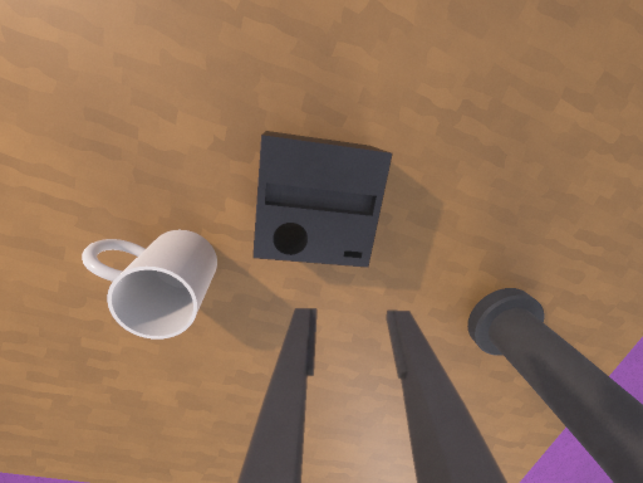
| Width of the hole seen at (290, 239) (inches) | 1.1 inches |
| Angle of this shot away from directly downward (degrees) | 22 deg |
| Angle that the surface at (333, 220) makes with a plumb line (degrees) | 90 deg |
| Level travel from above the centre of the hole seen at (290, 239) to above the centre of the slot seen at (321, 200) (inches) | 1.6 inches |
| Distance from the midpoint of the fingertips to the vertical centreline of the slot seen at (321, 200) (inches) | 0.3 inches |
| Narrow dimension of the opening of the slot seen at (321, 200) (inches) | 0.7 inches |
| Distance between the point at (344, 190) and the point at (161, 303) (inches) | 8.2 inches |
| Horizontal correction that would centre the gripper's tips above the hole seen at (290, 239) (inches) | 1.3 inches |
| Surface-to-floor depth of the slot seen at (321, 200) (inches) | 0.4 inches |
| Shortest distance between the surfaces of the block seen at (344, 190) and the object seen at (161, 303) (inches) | 2.0 inches |
